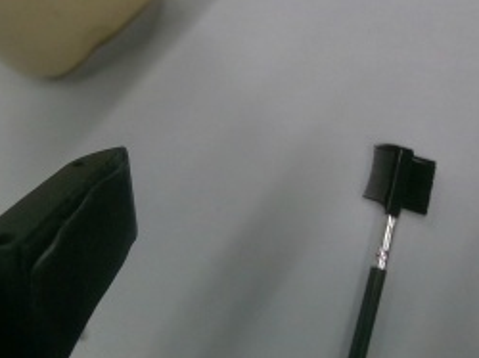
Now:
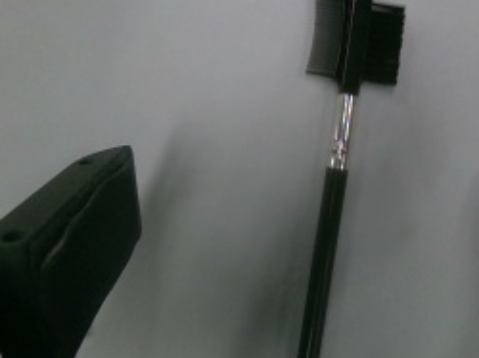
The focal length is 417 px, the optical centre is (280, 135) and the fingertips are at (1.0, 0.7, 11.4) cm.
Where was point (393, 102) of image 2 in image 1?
[425, 226]
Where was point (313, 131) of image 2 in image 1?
[363, 238]
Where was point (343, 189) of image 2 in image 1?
[382, 286]
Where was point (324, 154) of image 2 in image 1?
[370, 256]
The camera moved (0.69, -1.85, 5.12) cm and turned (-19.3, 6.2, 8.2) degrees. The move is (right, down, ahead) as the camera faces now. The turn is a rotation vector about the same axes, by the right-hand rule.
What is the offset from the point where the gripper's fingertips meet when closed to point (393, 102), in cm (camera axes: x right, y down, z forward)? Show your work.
Same point in image 1: (425, 226)
Lens distortion: small
Without the rotation = (425, 226) rotated by (19.3, -6.2, -8.2) degrees = (376, 66)
Shift in y = 66 - 102 = -36 px
Pixels from centre = 66 - 135 = -69 px
Depth = (focal length * move down - pixels from centre * move ahead) / shift = (417 * (-1.85) - (-69) * 5.12) / (-36) = (-771.45 - (-353.28)) / (-36) = -418.17 / (-36) = 11.6 cm
Right of the camera = (x - centre x) * depth / focal length = (393 - 280) * 11.6 / 417 = 3.1 cm
Down from the camera = (y - centre y) * depth / focal length = (102 - 135) * 11.6 / 417 = -0.9 cm
Offset = (right, down, depth) - fingertips = (3.1, -0.9, 11.6) - (1.0, 0.7, 11.4) = (2.1, -1.6, 0.2) cm
Between the fingers? maybe
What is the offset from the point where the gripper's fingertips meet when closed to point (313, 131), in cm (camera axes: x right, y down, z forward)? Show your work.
Same point in image 1: (363, 238)
Lens distortion: small
Without the rotation = (363, 238) rotated by (19.3, -6.2, -8.2) degrees = (319, 86)
Shift in y = 86 - 131 = -45 px
Pixels from centre = 86 - 135 = -49 px
Depth = (focal length * move down - pixels from centre * move ahead) / shift = (417 * (-1.85) - (-49) * 5.12) / (-45) = (-771.45 - (-250.88)) / (-45) = -520.57 / (-45) = 11.6 cm
Right of the camera = (x - centre x) * depth / focal length = (313 - 280) * 11.6 / 417 = 0.9 cm
Down from the camera = (y - centre y) * depth / focal length = (131 - 135) * 11.6 / 417 = -0.1 cm
Offset = (right, down, depth) - fingertips = (0.9, -0.1, 11.6) - (1.0, 0.7, 11.4) = (-0.1, -0.8, 0.2) cm
Between the fingers? maybe
